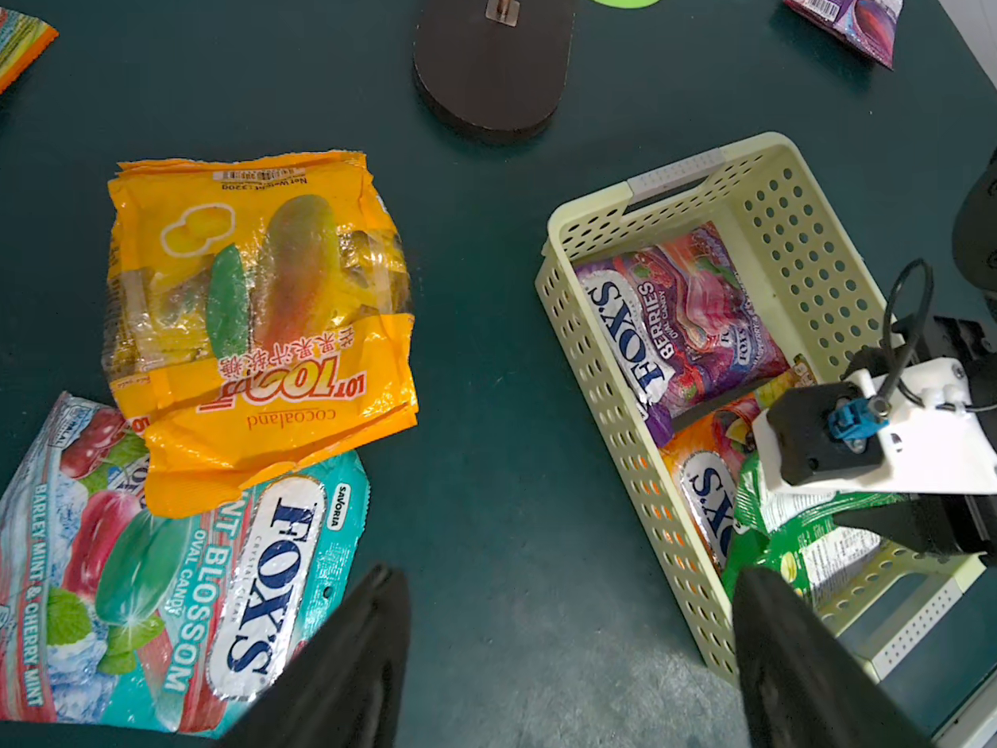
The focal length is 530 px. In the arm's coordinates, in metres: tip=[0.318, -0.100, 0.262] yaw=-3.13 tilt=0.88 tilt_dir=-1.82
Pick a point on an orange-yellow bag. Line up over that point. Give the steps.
Orange-yellow bag: pixel (256, 322)
Where the gripper would land: (452, 542)
Error right in the image ≈ -0.113 m
Error up in the image ≈ 0.103 m
Image right, in the arm's axes = (cos(yaw), sin(yaw)) = (cos(-3.13), sin(-3.13)) = (-1.000, -0.012)
Image up, in the arm's axes = (-sin(yaw), cos(yaw)) = (0.012, -1.000)
Move = error right × image right + error up × image up = -0.113 × (-1.000, -0.012) + 0.103 × (0.012, -1.000) = (0.114, -0.102) m
Goal = tip + move = (0.318, -0.100) + (0.114, -0.102) = (0.432, -0.202) m
Distance to move = √(0.114² + (-0.102)²) = 0.153 m
Lined up already (within 0.02 m)? 0.153 ≥ 0.02, so no
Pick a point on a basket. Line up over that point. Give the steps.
Basket: pixel (748, 186)
Where the gripper would land: (452, 542)
Error right in the image ≈ 0.208 m
Error up in the image ≈ 0.240 m
Image right, in the arm's axes = (cos(yaw), sin(yaw)) = (cos(-3.13), sin(-3.13)) = (-1.000, -0.012)
Image up, in the arm's axes = (-sin(yaw), cos(yaw)) = (0.012, -1.000)
Move = error right × image right + error up × image up = 0.208 × (-1.000, -0.012) + 0.240 × (0.012, -1.000) = (-0.205, -0.242) m
Goal = tip + move = (0.318, -0.100) + (-0.205, -0.242) = (0.113, -0.342) m
Distance to move = √((-0.205)² + (-0.242)²) = 0.317 m
Lined up already (within 0.02 m)? 0.317 ≥ 0.02, so no
